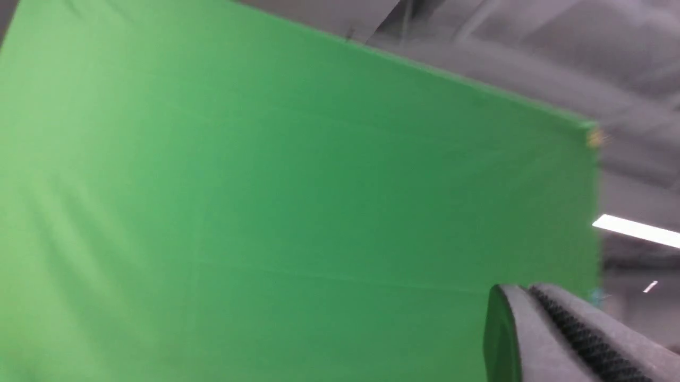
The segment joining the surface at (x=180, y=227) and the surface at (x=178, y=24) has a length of 30 centimetres.
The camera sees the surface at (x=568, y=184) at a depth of 94 centimetres.
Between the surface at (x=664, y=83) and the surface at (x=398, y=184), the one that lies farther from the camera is the surface at (x=664, y=83).
